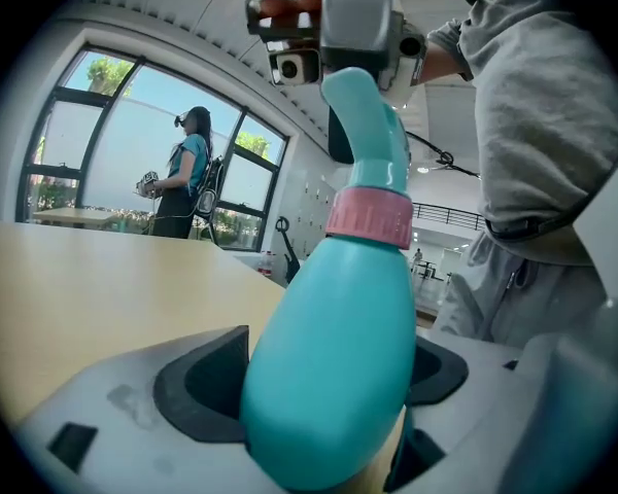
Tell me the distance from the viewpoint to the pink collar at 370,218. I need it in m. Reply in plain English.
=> The z-distance from the camera to the pink collar at 370,218 is 0.11 metres.
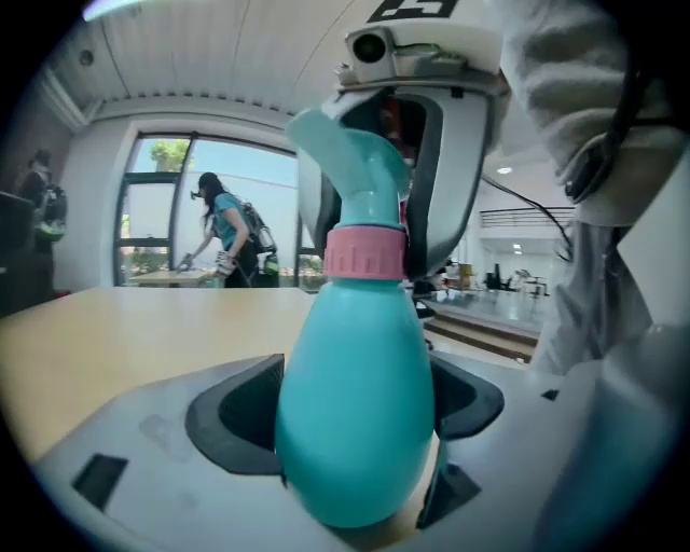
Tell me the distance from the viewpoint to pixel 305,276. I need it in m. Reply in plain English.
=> The z-distance from the camera to pixel 305,276 is 2.59 metres.
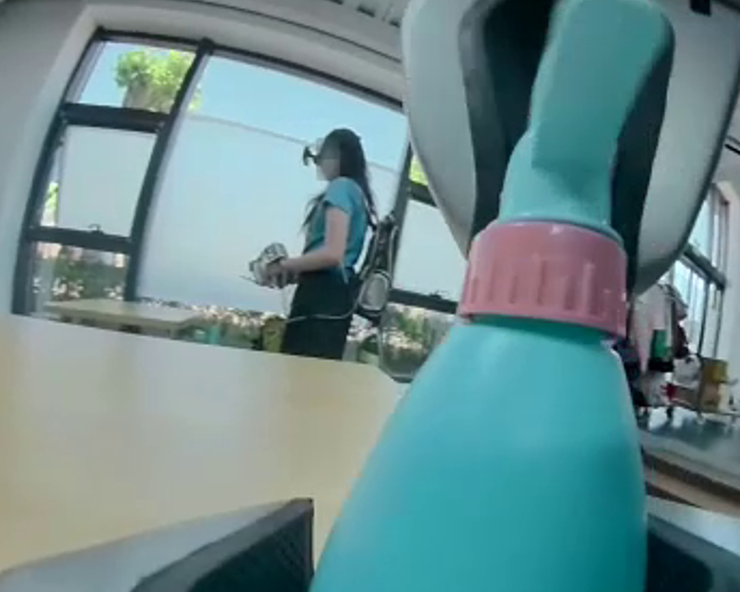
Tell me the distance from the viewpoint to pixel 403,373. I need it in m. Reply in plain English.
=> The z-distance from the camera to pixel 403,373 is 2.71 metres.
